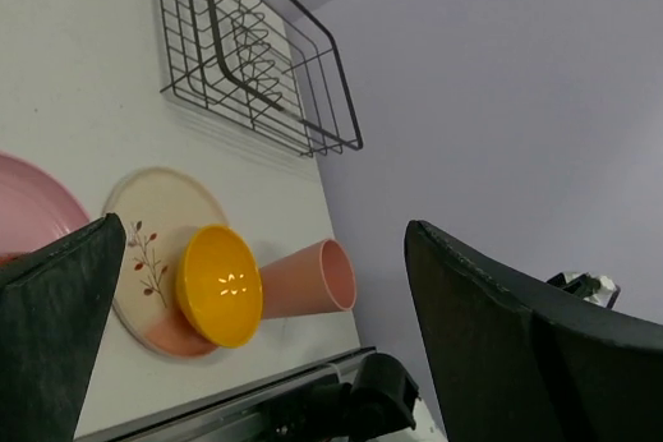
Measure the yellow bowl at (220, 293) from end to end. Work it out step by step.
Actual span ≈ 12.4 cm
Endpoints: (219, 225), (219, 345)
Span in pixels = 345 - 225 = 120 px
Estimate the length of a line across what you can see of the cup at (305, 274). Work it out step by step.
Actual span ≈ 7.3 cm
Endpoints: (303, 249), (310, 313)
Span in pixels = sqrt((310 - 303)^2 + (313 - 249)^2) = 64 px
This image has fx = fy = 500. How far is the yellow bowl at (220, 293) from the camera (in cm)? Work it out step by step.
Distance from the camera = focal length * actual span / span in pixels = 500 * 12.4 / 120 = 51.7 cm
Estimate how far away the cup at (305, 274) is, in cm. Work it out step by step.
Distance from the camera = focal length * actual span / span in pixels = 500 * 7.3 / 64 = 57.0 cm
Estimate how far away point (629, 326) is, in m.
0.071
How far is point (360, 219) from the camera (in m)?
0.967
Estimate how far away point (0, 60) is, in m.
0.444
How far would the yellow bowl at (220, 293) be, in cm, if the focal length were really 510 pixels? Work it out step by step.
Distance from the camera = focal length * actual span / span in pixels = 510 * 12.4 / 120 = 52.7 cm
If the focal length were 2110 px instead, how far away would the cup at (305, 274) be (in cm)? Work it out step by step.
Distance from the camera = focal length * actual span / span in pixels = 2110 * 7.3 / 64 = 240.7 cm
